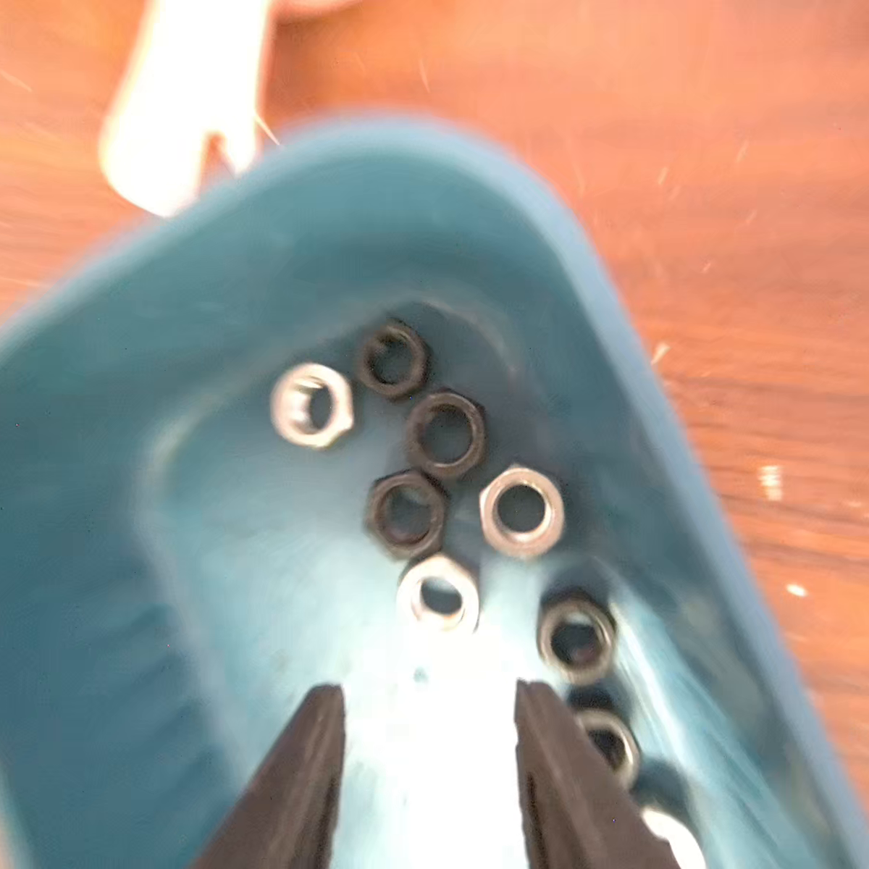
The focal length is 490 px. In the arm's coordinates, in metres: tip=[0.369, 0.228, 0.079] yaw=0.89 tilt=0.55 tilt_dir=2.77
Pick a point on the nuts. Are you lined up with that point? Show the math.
Nuts: at (416, 436)
Where the gripper would land: (461, 623)
Gap right in the image ≈ -0.013 m
Gap up in the image ≈ 0.055 m
Image right, in the arm's axes = (cos(yaw), sin(yaw)) = (cos(0.89), sin(0.89)) = (0.629, 0.777)
Image up, in the arm's axes = (-sin(yaw), cos(yaw)) = (-0.777, 0.629)
Move = gap right · image right + gap up · image up = -0.013 · (0.629, 0.777) + 0.055 · (-0.777, 0.629) = (-0.051, 0.024) m
New position = tip + move = (0.369, 0.228) + (-0.051, 0.024) = (0.318, 0.252) m
Length of the move = √((-0.051)² + 0.024²) = 0.056 m
Lined up (within 0.02 m)? 0.056 ≥ 0.02, so no
